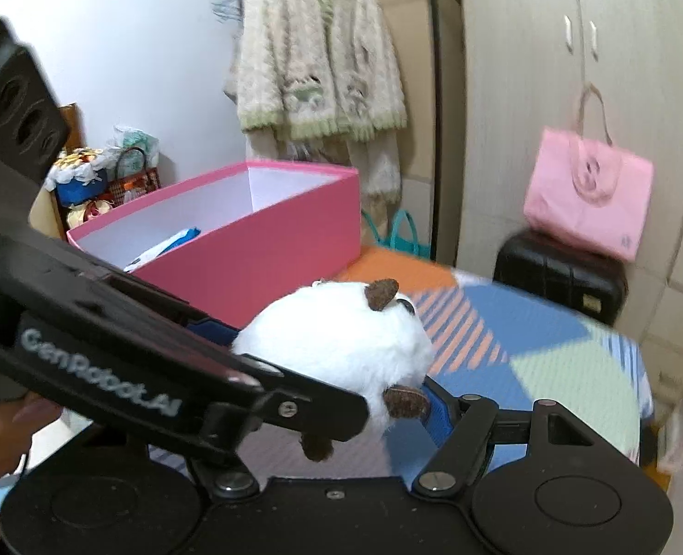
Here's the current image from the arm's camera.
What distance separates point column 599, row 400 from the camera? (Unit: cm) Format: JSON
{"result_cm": 20.9}

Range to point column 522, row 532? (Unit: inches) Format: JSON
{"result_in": 1.4}

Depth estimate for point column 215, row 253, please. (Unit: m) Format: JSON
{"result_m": 0.248}

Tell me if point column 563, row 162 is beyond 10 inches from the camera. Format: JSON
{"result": true}

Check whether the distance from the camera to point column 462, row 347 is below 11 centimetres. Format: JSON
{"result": false}

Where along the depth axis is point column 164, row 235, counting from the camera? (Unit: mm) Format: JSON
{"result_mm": 404}

